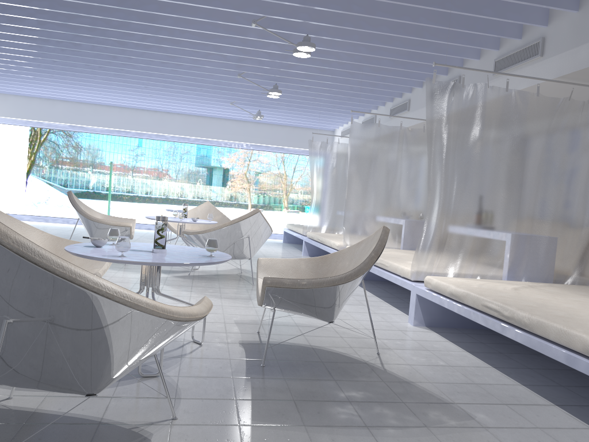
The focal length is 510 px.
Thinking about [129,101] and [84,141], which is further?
[84,141]

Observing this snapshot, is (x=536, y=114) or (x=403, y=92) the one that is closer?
(x=536, y=114)

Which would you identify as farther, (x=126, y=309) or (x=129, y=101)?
(x=129, y=101)

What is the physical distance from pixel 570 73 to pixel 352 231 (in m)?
2.88

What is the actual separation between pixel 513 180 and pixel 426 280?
42.6 inches

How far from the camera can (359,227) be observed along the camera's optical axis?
608 cm

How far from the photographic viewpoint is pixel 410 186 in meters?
6.14

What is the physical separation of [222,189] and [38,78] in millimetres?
5044

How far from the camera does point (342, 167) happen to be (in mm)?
8286

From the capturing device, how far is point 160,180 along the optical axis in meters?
12.2

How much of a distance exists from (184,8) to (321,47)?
56.2 inches

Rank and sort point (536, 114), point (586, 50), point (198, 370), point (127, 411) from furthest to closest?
point (536, 114)
point (586, 50)
point (198, 370)
point (127, 411)

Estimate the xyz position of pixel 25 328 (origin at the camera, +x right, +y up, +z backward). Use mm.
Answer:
(-736, -293, -1393)

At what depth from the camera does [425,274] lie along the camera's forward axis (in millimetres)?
3888

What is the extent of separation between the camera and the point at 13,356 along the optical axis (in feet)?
4.79

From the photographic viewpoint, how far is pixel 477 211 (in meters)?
3.91

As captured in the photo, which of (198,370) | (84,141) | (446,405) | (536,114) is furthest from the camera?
(84,141)

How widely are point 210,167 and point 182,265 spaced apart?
10.3 m

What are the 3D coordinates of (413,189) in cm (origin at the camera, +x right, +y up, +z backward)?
(143, 38, -616)

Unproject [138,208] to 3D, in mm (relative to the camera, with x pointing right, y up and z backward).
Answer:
(-3727, 295, -12173)

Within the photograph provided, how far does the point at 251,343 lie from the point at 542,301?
1715 millimetres

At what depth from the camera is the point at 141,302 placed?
4.68 ft

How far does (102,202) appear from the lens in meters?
12.0
